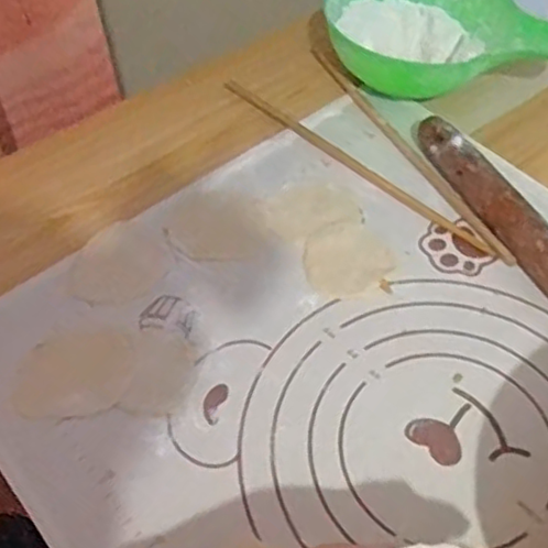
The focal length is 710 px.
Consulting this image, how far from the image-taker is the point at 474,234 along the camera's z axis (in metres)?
0.489

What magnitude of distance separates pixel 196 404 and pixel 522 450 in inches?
7.40

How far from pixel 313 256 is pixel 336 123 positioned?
135 mm

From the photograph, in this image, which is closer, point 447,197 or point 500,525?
point 500,525

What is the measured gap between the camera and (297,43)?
0.625m

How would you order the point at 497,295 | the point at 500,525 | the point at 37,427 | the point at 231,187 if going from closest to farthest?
the point at 500,525 < the point at 37,427 < the point at 497,295 < the point at 231,187

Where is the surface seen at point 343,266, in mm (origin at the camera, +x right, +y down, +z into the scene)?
(47, -5, 473)

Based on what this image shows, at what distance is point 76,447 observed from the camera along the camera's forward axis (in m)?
0.403

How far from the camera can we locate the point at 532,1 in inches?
26.20

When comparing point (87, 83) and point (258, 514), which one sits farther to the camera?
point (87, 83)

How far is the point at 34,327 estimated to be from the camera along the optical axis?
45.2 cm

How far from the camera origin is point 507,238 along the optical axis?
0.459 m

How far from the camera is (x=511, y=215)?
465 mm

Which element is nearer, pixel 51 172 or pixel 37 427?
pixel 37 427

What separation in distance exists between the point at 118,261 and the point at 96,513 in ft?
0.569

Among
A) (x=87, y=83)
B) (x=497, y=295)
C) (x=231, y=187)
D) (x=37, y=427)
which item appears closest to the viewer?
(x=37, y=427)

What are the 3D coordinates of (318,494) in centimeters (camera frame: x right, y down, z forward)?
(2.4, 12.0, 37.9)

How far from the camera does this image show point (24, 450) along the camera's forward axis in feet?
1.327

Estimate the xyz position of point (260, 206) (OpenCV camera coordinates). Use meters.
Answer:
(-0.010, -0.048, 0.509)

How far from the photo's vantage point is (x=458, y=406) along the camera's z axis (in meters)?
0.408

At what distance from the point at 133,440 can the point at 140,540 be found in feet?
0.189

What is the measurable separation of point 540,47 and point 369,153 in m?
0.148

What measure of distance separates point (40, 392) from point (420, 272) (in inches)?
10.00
